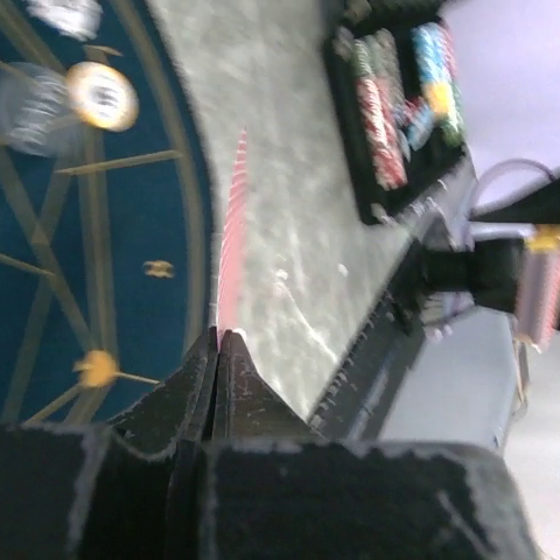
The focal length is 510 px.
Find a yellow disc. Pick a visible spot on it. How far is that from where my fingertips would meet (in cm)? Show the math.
Where the fingertips would meet: pixel (224, 342), depth ~ 14.9 cm
Yellow disc: pixel (99, 88), depth ~ 31.3 cm
Ahead = object depth - fingertip depth = 31.3 - 14.9 = 16.4 cm
Right of the fingertips ~ -8.5 cm
Down from the fingertips ~ -13.9 cm
Total distance = sqrt(ahead**2 + right**2 + down**2) = sqrt(16.4**2 + (-8.5)**2 + (-13.9)**2) = 23.1 cm
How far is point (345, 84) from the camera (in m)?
0.507
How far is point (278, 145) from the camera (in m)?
0.458
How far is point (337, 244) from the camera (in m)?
0.532
